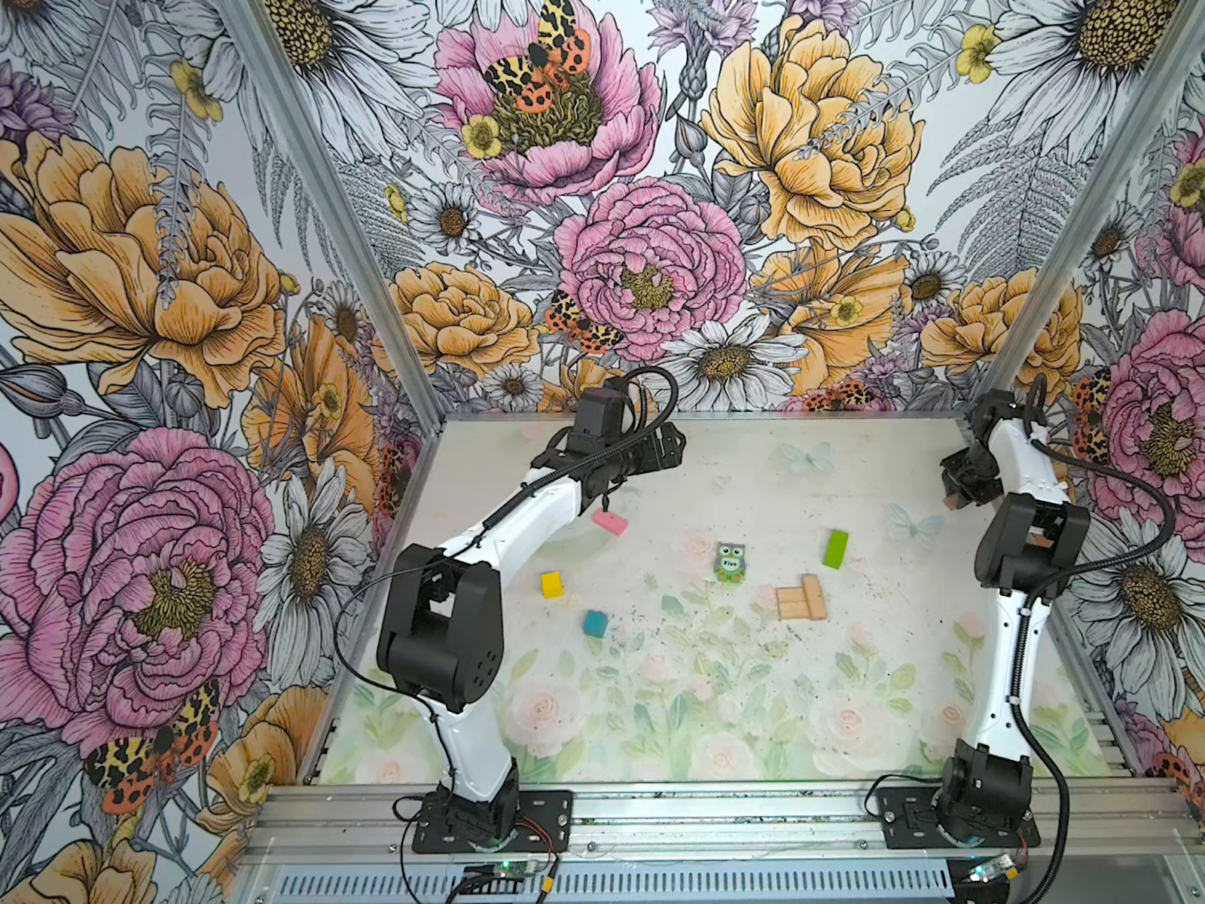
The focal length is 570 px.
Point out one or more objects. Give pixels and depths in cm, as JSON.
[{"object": "teal small cube", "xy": [595, 624], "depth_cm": 93.4}, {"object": "aluminium front rail", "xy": [623, 847], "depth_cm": 74.3}, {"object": "green owl number toy", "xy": [730, 563], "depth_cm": 98.6}, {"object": "green wood block", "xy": [836, 541], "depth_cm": 101.5}, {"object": "yellow small cube", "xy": [552, 581], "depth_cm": 97.0}]
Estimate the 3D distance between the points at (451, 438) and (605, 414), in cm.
64.6
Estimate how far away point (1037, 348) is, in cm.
108.6
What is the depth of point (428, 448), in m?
1.25
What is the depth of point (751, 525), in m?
1.06
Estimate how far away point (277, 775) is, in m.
0.80
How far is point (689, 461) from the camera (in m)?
1.17
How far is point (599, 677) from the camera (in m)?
0.88
